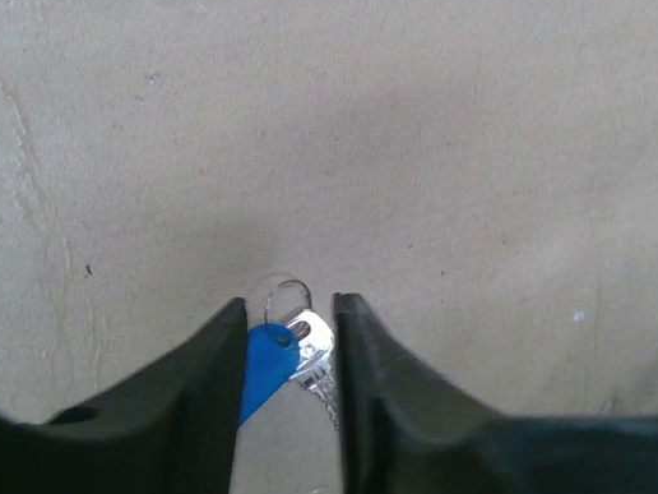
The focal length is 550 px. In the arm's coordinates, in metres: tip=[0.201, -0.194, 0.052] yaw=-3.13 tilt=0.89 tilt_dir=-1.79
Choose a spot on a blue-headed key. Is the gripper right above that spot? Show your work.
Blue-headed key: pixel (272, 360)
Where the gripper would land: (269, 284)
Error right in the image ≈ 0.000 m
Error up in the image ≈ -0.025 m
Image right, in the arm's axes = (cos(yaw), sin(yaw)) = (cos(-3.13), sin(-3.13)) = (-1.000, -0.012)
Image up, in the arm's axes = (-sin(yaw), cos(yaw)) = (0.012, -1.000)
Move = error right × image right + error up × image up = 0.000 × (-1.000, -0.012) + (-0.025) × (0.012, -1.000) = (0.000, 0.025) m
Target = tip + move = (0.201, -0.194) + (0.000, 0.025) = (0.201, -0.169) m
Length of the move = √(0.000² + 0.025²) = 0.025 m
Lined up (within 0.02 m)? 0.025 ≥ 0.02, so no
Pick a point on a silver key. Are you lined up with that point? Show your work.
Silver key: pixel (309, 328)
Where the gripper would land: (269, 284)
Error right in the image ≈ 0.014 m
Error up in the image ≈ -0.016 m
Image right, in the arm's axes = (cos(yaw), sin(yaw)) = (cos(-3.13), sin(-3.13)) = (-1.000, -0.012)
Image up, in the arm's axes = (-sin(yaw), cos(yaw)) = (0.012, -1.000)
Move = error right × image right + error up × image up = 0.014 × (-1.000, -0.012) + (-0.016) × (0.012, -1.000) = (-0.014, 0.016) m
Target = tip + move = (0.201, -0.194) + (-0.014, 0.016) = (0.187, -0.178) m
Length of the move = √((-0.014)² + 0.016²) = 0.021 m
Lined up (within 0.02 m)? 0.021 ≥ 0.02, so no
